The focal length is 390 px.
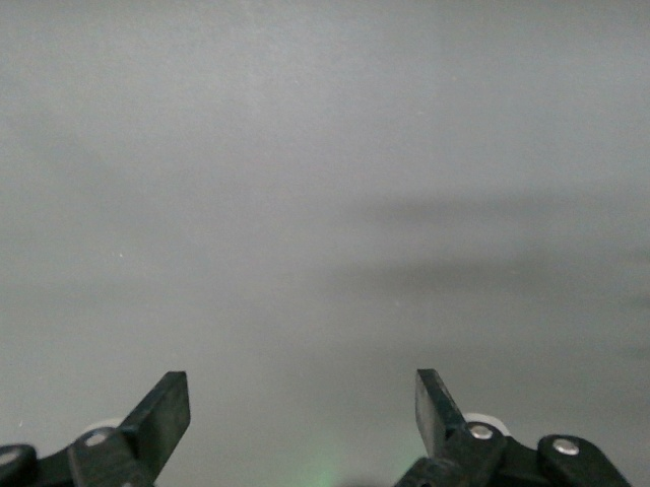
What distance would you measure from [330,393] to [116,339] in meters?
0.335

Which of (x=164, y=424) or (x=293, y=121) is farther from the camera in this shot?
(x=293, y=121)

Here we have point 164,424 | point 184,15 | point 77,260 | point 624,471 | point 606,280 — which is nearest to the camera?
point 164,424

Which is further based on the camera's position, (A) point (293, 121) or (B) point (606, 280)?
(B) point (606, 280)

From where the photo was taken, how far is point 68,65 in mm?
470

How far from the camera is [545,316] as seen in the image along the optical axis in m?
0.535

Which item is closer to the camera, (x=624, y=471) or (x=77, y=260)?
(x=77, y=260)

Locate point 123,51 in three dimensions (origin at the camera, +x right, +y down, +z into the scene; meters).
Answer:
(-0.242, -0.233, 0.461)

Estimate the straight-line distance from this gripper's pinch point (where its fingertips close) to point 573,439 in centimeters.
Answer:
9.8

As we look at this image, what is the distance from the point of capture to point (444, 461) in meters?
0.091

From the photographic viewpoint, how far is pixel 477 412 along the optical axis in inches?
23.31

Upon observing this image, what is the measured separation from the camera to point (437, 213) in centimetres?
49.9

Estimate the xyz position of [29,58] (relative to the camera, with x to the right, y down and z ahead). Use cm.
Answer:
(-35.9, -22.8, 47.0)

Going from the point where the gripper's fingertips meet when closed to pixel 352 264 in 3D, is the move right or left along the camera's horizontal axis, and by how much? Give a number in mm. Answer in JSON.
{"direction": "right", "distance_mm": 43}

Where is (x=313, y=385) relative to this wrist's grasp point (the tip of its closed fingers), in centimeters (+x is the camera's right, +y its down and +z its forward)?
(-1.2, 14.6, 43.1)

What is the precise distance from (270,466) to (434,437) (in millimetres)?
624

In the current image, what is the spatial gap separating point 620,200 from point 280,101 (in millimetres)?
431

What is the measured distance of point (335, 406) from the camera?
1.986ft

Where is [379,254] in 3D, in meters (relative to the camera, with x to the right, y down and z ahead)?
(0.068, 0.008, 0.521)

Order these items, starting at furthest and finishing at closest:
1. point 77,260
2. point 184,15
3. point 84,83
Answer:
point 77,260
point 84,83
point 184,15

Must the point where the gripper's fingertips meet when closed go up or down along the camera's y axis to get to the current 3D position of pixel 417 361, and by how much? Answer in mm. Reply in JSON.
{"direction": "down", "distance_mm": 103}

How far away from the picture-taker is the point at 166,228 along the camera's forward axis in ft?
1.737

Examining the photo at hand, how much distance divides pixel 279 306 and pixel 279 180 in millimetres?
179

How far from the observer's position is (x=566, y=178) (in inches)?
18.69

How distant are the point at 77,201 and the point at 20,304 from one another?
20.0 centimetres

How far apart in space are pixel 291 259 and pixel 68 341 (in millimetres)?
379

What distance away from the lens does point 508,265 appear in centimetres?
51.5
